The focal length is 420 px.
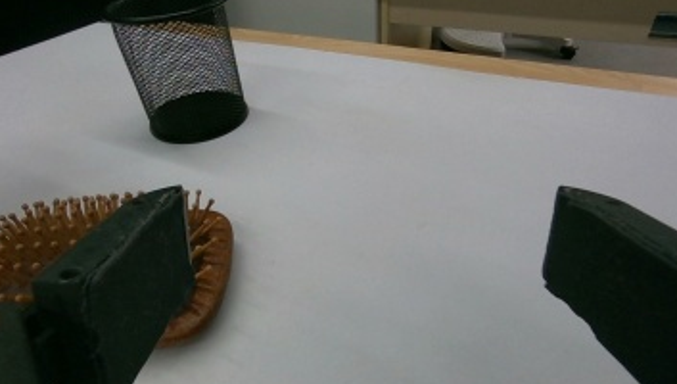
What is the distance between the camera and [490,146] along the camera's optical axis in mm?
296

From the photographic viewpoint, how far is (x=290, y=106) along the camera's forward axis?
1.191 feet

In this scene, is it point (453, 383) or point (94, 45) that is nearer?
point (453, 383)

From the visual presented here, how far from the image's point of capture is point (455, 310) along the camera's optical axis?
0.632ft

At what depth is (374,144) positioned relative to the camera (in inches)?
12.08

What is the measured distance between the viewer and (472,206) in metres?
0.25

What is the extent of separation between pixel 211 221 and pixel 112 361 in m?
0.17

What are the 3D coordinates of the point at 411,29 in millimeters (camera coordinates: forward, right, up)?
(1695, 299, 667)

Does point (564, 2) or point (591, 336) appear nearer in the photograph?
point (591, 336)

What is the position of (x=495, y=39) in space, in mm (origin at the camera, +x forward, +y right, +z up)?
(1854, 704, 684)

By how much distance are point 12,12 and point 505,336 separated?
1582 mm

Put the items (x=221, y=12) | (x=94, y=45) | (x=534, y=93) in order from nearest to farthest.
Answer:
(x=221, y=12) → (x=534, y=93) → (x=94, y=45)

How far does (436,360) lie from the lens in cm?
17.4

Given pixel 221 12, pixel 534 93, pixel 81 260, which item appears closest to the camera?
pixel 81 260

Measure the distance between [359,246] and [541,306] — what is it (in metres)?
0.09

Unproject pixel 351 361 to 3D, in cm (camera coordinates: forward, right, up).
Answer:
(17.5, 0.5, -7.0)

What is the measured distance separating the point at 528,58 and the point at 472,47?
0.25 m

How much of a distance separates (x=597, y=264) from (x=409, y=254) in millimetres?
138

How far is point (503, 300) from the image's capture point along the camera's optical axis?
0.20 m

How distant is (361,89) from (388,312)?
0.24 metres

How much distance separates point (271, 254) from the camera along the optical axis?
0.740ft

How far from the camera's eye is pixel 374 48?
1.697ft
